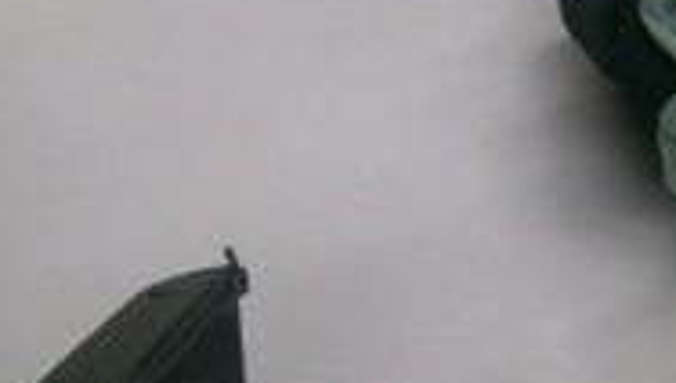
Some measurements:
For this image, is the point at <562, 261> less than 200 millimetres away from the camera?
yep
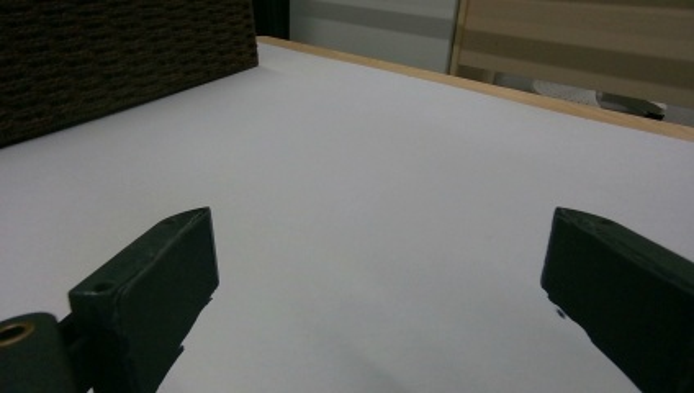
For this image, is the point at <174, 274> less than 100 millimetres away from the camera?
yep
